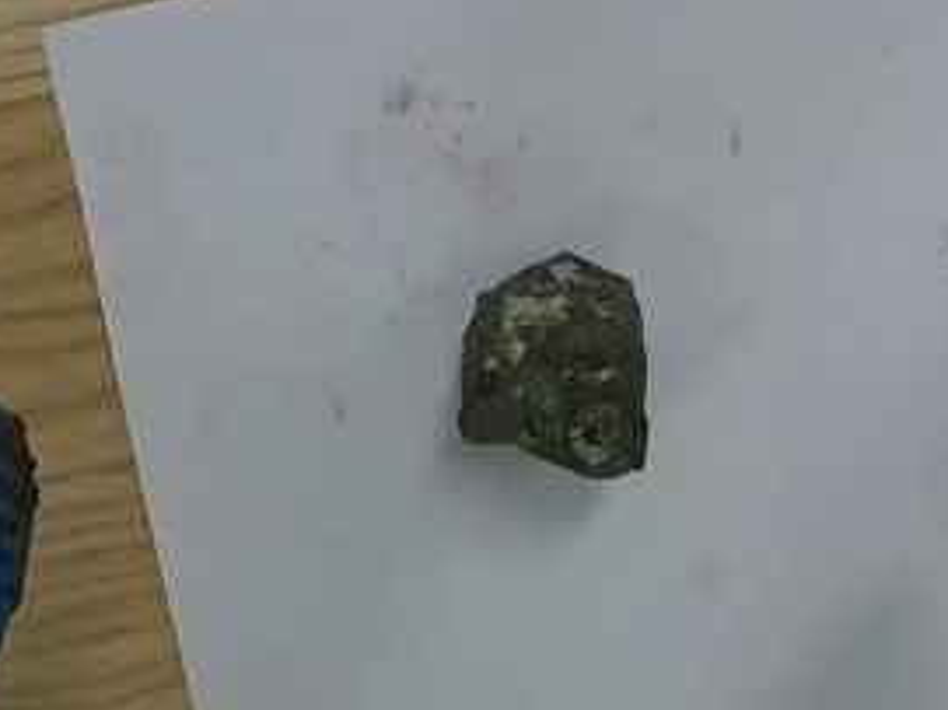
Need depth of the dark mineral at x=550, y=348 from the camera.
approximately 16.0cm
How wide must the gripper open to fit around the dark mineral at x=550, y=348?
approximately 2.2cm
